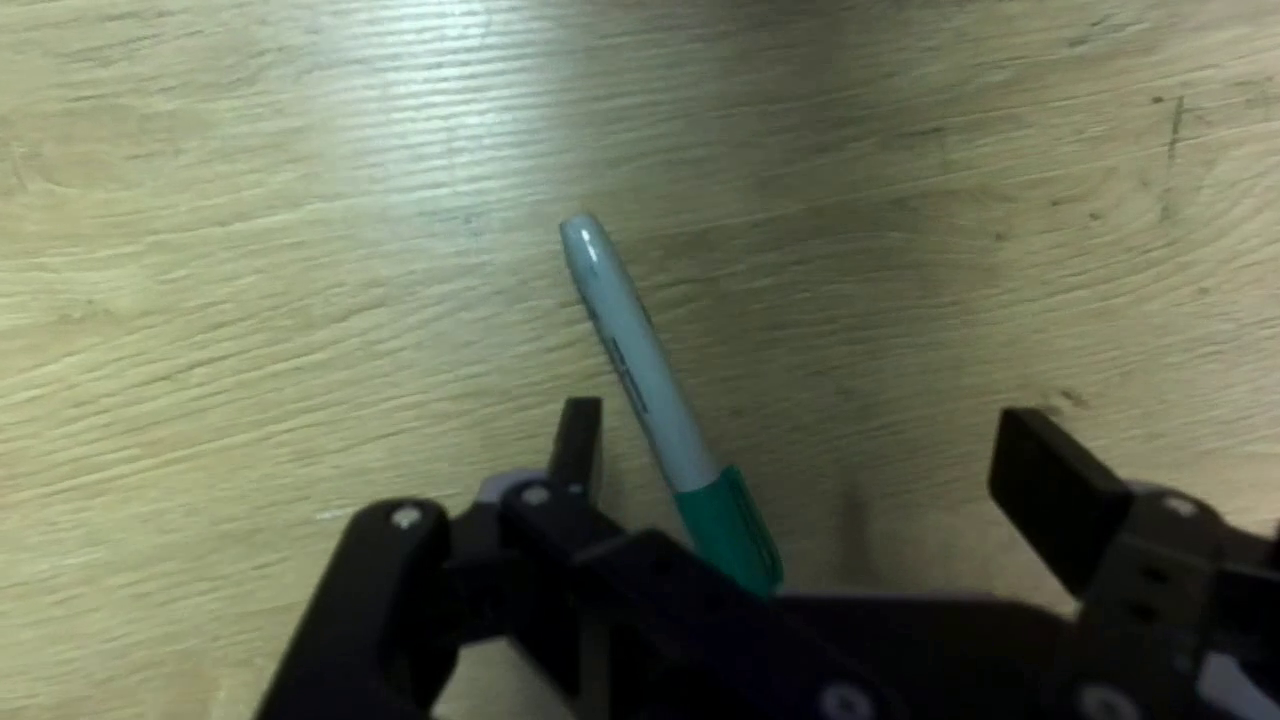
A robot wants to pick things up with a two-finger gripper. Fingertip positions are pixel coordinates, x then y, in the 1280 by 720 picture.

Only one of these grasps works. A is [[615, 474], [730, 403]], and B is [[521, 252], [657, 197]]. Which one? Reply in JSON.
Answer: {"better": "A", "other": "off_balance"}

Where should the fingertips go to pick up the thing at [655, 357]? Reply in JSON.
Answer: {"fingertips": [[604, 434], [712, 381]]}

